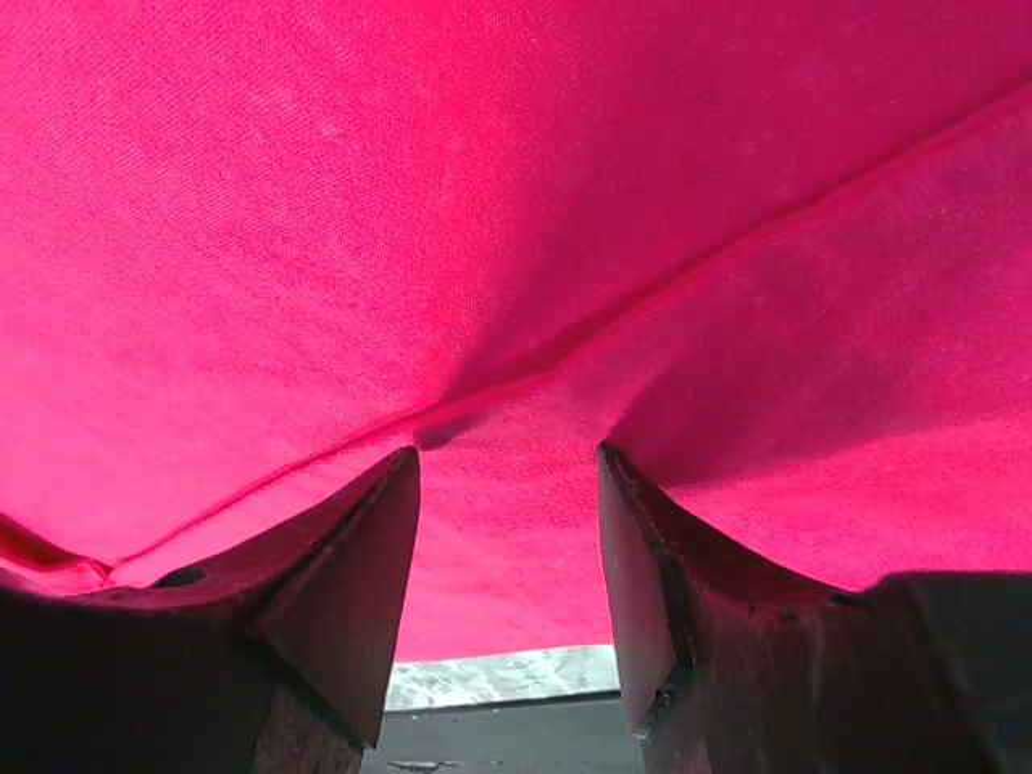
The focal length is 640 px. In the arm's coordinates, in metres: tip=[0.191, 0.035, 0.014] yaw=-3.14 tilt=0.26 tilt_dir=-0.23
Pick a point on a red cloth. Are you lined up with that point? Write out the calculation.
Red cloth: at (313, 234)
Going straight down, the gripper lands at: (512, 444)
Gap right in the picture ~ -0.038 m
Gap up in the picture ~ 0.053 m
Picture right, in the arm's axes = (cos(yaw), sin(yaw)) = (cos(-3.14), sin(-3.14)) = (-1.000, -0.002)
Picture up, in the arm's axes = (-sin(yaw), cos(yaw)) = (0.002, -1.000)
Move = gap right * picture right + gap up * picture up = -0.038 * (-1.000, -0.002) + 0.053 * (0.002, -1.000) = (0.038, -0.053) m
Target = tip + move = (0.191, 0.035) + (0.038, -0.053) = (0.229, -0.018) m
Length of the move = sqrt(0.038**2 + (-0.053)**2) = 0.065 m
Lined up (within 0.02 m)? 0.065 >= 0.02, so no
